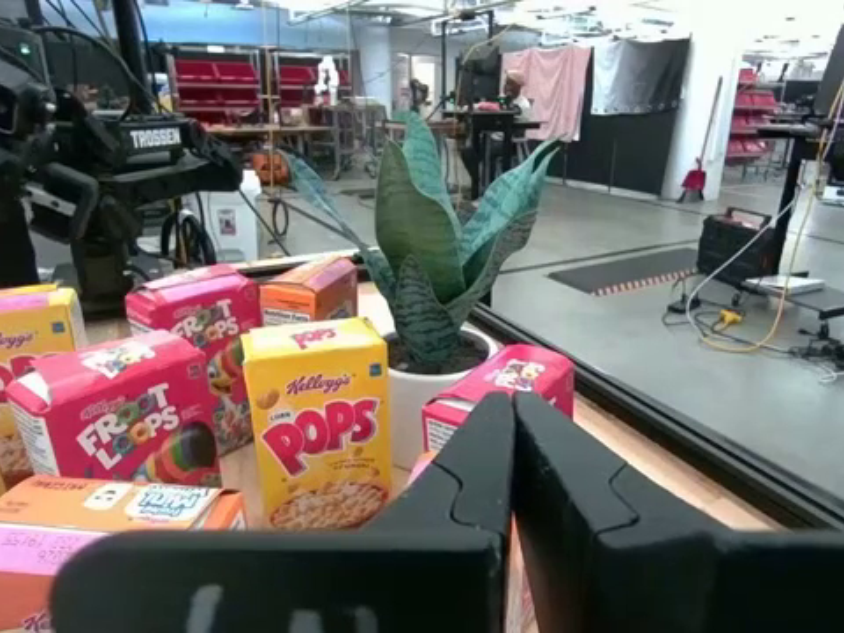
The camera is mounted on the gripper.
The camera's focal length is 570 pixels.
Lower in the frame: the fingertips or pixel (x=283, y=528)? pixel (x=283, y=528)
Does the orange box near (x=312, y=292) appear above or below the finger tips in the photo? above
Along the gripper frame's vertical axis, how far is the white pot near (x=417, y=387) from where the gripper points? 11.7 centimeters down
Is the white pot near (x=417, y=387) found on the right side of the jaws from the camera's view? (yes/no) no
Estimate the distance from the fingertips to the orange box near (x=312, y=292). 31.1 centimeters
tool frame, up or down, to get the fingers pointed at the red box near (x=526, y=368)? down
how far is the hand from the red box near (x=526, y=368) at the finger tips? 16.0 centimeters
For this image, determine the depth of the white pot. 37.5 centimeters
